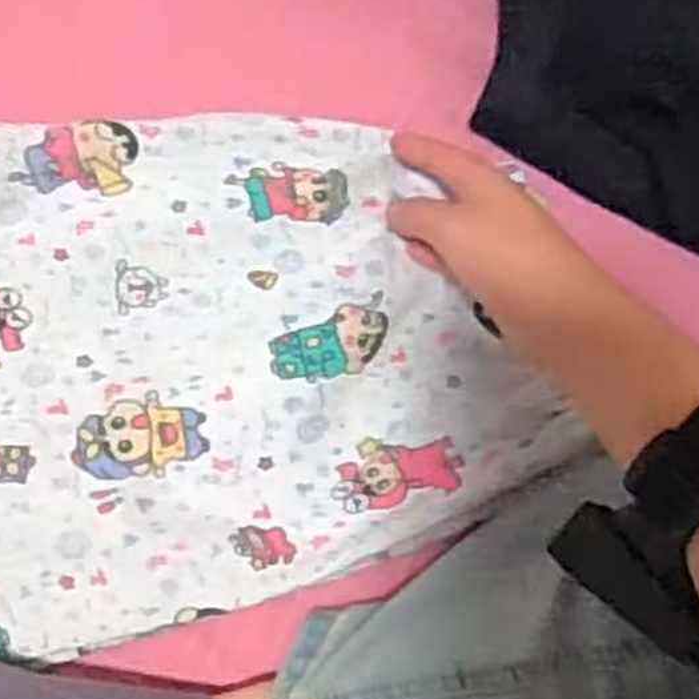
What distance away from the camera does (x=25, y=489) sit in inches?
20.38

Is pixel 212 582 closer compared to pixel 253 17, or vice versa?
pixel 212 582

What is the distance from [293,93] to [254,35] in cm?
3.9

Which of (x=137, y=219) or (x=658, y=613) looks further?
(x=137, y=219)

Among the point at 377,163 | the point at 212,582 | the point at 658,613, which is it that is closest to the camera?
the point at 658,613

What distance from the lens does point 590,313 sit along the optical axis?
436 millimetres

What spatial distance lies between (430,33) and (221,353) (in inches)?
8.34

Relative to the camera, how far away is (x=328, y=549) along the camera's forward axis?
1.738 ft

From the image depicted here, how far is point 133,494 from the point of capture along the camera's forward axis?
525 mm

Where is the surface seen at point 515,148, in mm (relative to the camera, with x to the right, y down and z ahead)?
(85, -104, 565)

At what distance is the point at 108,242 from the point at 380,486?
184 millimetres

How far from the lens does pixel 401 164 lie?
57.5 centimetres

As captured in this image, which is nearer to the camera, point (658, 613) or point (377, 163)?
point (658, 613)

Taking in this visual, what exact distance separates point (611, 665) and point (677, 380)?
132mm

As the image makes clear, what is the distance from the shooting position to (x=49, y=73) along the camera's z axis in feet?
1.86

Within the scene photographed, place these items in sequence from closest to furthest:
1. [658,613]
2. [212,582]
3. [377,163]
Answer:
[658,613], [212,582], [377,163]

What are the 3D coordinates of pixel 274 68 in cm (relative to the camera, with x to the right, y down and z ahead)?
(-4.2, -15.7, 59.4)

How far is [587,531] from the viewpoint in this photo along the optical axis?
451 millimetres

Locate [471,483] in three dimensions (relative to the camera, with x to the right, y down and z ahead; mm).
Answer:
(59, 66, 531)

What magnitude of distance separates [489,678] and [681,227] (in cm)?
24.8

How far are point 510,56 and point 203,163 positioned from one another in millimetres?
164

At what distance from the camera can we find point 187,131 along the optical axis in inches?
21.57

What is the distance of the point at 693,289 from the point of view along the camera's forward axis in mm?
595
